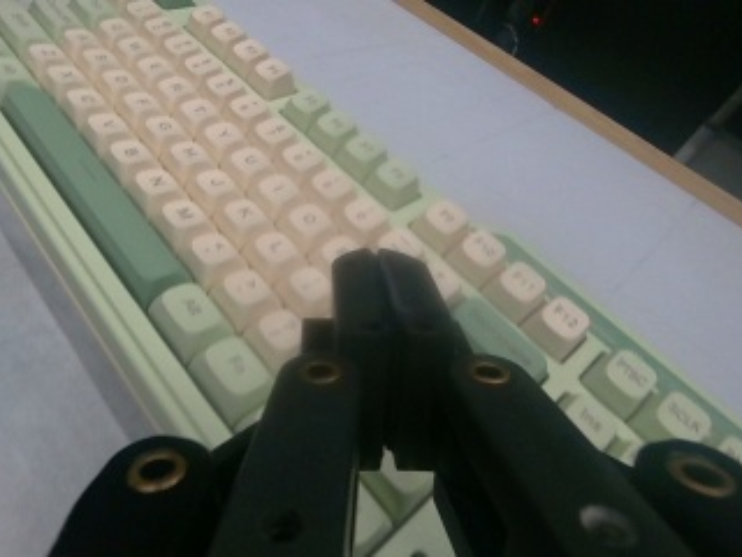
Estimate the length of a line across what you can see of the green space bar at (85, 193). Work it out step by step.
Physical span ≈ 1.7 cm
Opposite edges: (70, 205), (109, 176)
Span in pixels = sqrt((109 - 70)^2 + (205 - 176)^2) = 49 px
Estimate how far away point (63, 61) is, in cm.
21.5
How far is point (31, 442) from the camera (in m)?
0.14
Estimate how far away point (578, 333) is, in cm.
17.0
